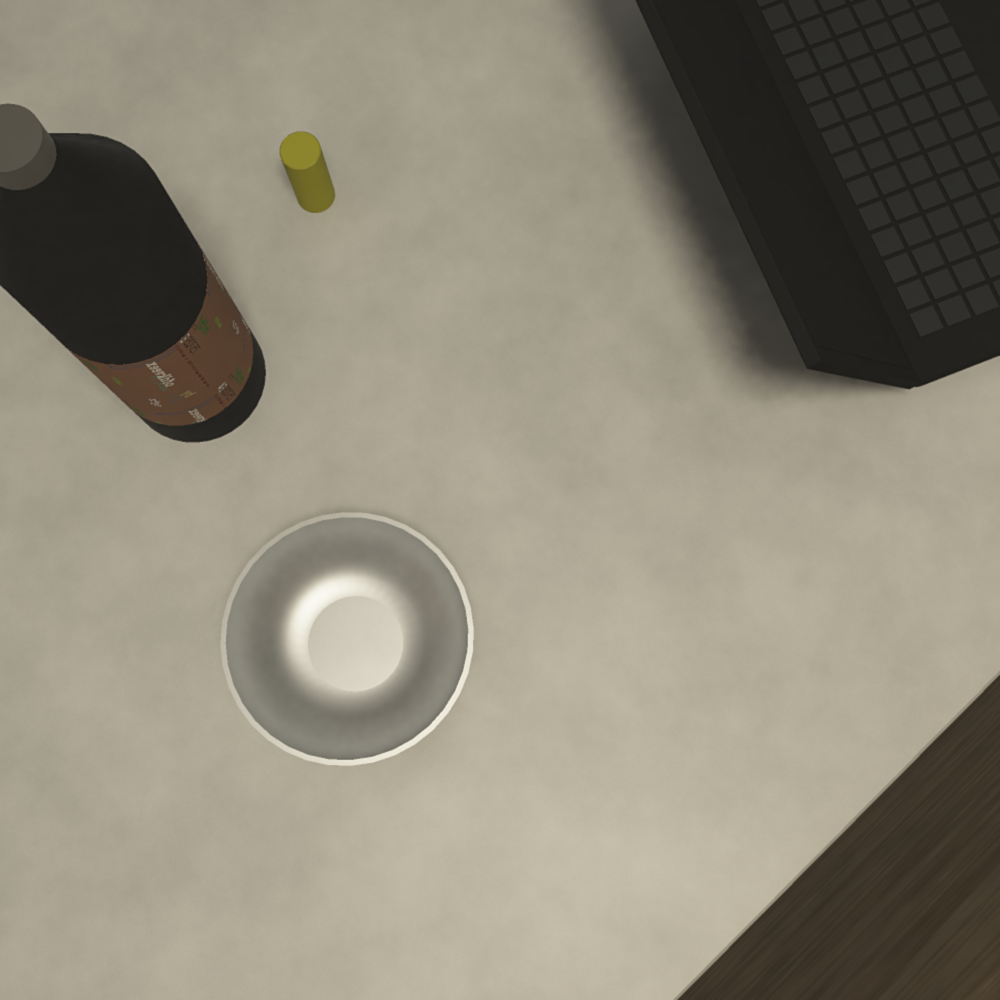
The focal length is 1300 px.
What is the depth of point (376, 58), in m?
0.868
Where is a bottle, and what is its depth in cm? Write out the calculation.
Location: (122, 280)
Opposite edges: (53, 335), (175, 206)
Span in pixels = sqrt((175 - 53)^2 + (335 - 206)^2) = 178 px
Actual span ≈ 8.7 cm
Distance = focal length * actual span / span in pixels = 1300 * 8.7 / 178 = 63.5 cm
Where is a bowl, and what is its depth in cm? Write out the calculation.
Location: (347, 638)
Opposite edges: (257, 728), (437, 548)
Span in pixels = sqrt((437 - 257)^2 + (728 - 548)^2) = 255 px
Actual span ≈ 14.5 cm
Distance = focal length * actual span / span in pixels = 1300 * 14.5 / 255 = 73.9 cm
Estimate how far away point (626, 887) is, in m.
0.752
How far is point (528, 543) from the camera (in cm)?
79.6
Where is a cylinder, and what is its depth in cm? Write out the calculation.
Location: (307, 171)
Opposite edges: (289, 178), (326, 165)
Span in pixels = sqrt((326 - 289)^2 + (178 - 165)^2) = 39 px
Actual span ≈ 2.4 cm
Distance = focal length * actual span / span in pixels = 1300 * 2.4 / 39 = 80.0 cm
